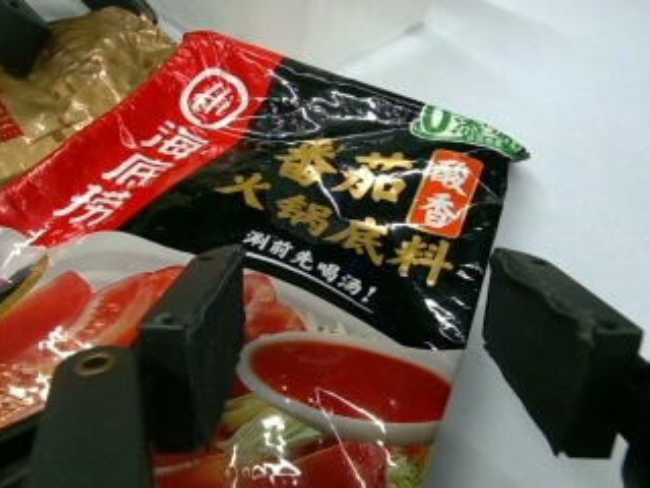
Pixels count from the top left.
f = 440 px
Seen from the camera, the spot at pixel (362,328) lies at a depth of 111 mm.
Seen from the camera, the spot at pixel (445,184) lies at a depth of 141 mm.
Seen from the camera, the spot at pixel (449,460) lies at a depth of 119 mm.
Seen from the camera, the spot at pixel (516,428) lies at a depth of 126 mm.
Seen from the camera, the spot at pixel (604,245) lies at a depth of 169 mm.
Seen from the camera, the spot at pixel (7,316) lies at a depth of 100 mm.
